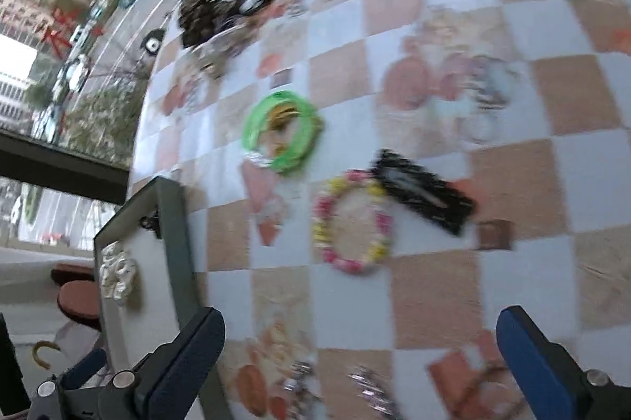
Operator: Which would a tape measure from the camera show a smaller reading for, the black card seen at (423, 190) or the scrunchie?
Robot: the black card
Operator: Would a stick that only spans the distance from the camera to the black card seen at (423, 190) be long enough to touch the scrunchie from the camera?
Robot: no
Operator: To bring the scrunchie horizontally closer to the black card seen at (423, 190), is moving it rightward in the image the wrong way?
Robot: no
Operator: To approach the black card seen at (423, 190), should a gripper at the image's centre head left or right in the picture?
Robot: right
